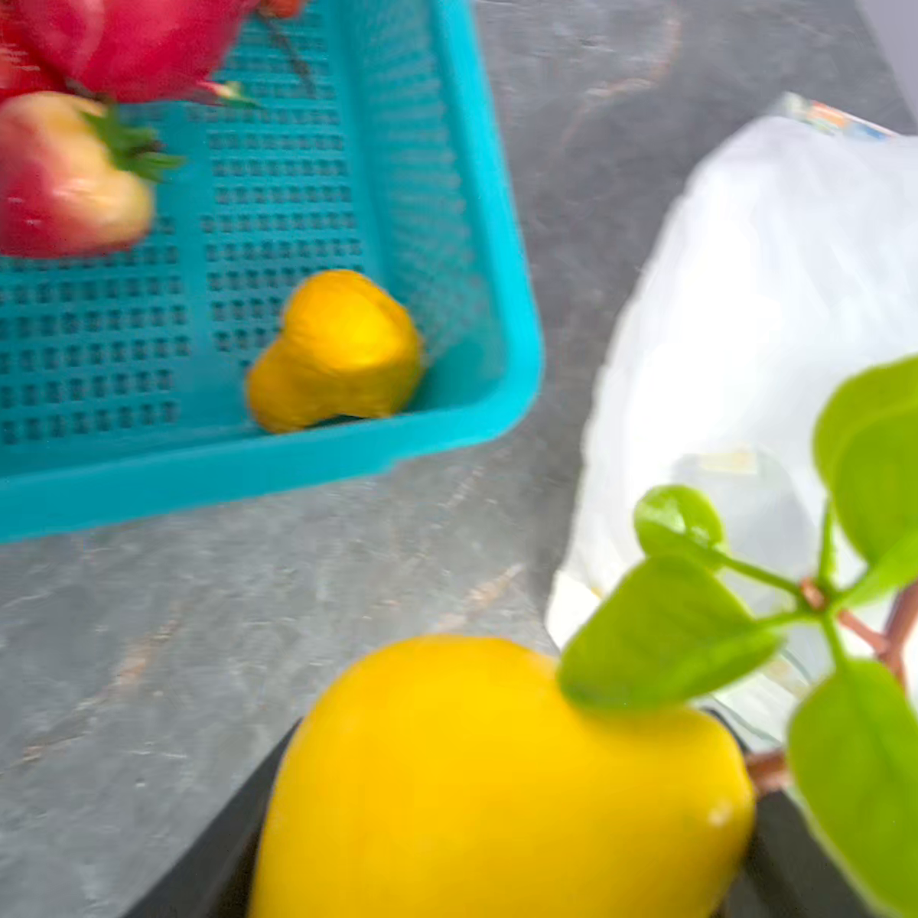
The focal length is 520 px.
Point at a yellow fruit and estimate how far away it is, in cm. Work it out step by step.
Position in the image: (342, 361)
Edges: (259, 359), (418, 334)
Apparent span = √((418 - 259)² + (359 - 334)²) = 161 px
True span ≈ 7.4 cm
Distance = focal length · true span / apparent span = 520 · 7.4 / 161 = 23.9 cm
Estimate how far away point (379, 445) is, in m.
0.173
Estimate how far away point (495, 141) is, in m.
0.207
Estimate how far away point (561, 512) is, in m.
0.300
